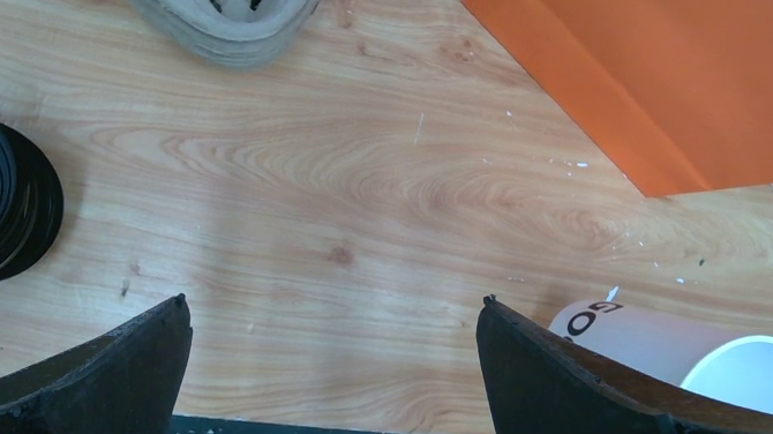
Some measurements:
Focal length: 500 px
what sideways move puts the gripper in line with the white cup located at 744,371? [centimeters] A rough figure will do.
Right by 21 cm.
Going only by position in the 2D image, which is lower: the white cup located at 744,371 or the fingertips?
The white cup located at 744,371.
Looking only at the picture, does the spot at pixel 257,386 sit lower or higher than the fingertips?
Lower.
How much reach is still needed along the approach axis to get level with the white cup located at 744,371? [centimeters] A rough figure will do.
~3 cm.
